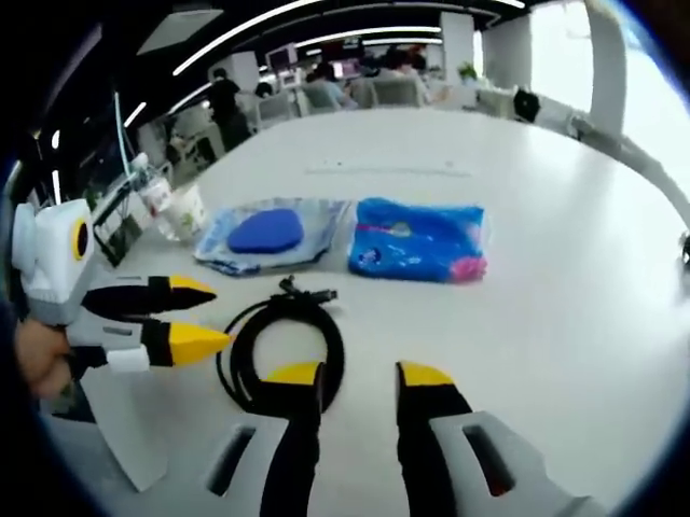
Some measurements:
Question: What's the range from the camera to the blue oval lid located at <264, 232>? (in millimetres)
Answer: ~263 mm.

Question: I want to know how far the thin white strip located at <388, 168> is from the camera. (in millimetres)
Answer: ~358 mm.

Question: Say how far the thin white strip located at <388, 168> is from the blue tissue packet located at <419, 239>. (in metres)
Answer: ~0.199 m.

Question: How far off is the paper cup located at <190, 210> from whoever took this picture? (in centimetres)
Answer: ~27.0 cm.

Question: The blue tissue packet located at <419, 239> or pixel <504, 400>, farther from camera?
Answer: The blue tissue packet located at <419, 239>.

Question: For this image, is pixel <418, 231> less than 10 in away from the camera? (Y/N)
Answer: Y.

